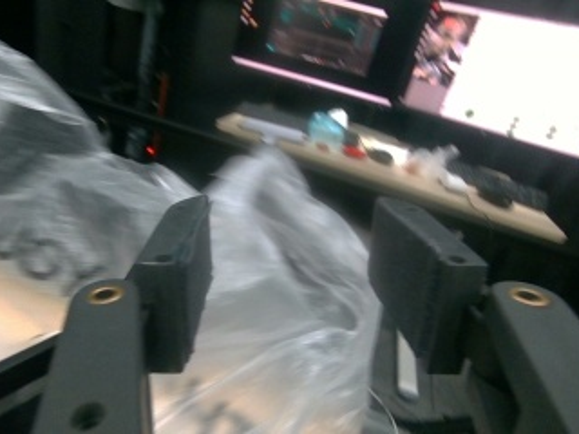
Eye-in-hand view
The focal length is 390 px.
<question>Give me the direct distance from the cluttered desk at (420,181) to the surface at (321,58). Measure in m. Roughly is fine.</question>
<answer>about 0.59 m</answer>
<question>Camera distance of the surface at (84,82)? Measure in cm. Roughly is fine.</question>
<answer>about 141 cm</answer>
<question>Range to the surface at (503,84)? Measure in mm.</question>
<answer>about 1261 mm</answer>
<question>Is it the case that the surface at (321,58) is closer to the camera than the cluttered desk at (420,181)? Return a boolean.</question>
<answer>false</answer>
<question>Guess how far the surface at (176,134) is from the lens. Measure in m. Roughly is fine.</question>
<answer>about 1.02 m</answer>
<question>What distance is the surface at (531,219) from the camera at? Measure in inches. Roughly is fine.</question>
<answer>about 43 in</answer>
